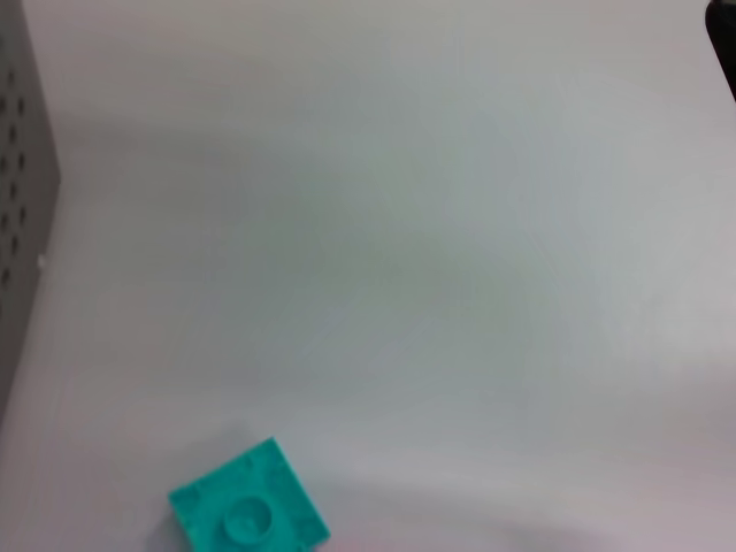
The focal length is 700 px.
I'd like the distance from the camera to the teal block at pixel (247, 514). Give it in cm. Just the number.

18.3

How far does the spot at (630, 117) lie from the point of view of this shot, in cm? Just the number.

30.3

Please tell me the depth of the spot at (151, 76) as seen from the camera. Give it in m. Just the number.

0.270

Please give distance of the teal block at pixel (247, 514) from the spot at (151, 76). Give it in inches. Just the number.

6.8

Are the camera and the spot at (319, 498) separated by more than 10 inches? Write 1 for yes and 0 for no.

0

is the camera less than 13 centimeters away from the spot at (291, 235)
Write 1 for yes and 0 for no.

0

